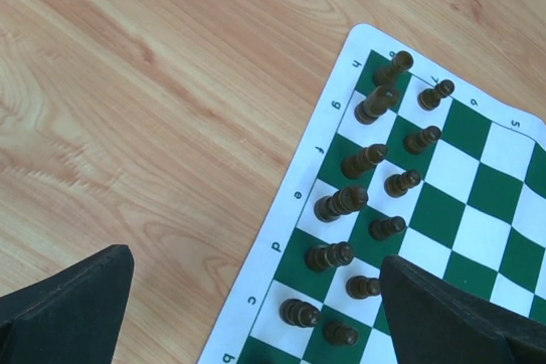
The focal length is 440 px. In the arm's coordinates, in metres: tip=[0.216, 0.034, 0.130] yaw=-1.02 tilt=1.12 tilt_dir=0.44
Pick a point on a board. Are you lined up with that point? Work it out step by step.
Board: at (513, 232)
Where the gripper would land if lowered straight down: (211, 283)
Error right in the picture ≈ 0.221 m
Error up in the picture ≈ 0.044 m
Picture right, in the arm's axes = (cos(yaw), sin(yaw)) = (cos(-1.02), sin(-1.02)) = (0.523, -0.852)
Picture up, in the arm's axes = (-sin(yaw), cos(yaw)) = (0.852, 0.523)
Move = error right × picture right + error up × picture up = 0.221 × (0.523, -0.852) + 0.044 × (0.852, 0.523) = (0.153, -0.165) m
New position = tip + move = (0.216, 0.034) + (0.153, -0.165) = (0.369, -0.131) m
Distance to move = √(0.153² + (-0.165)²) = 0.225 m
Lined up (within 0.02 m)? 0.225 ≥ 0.02, so no
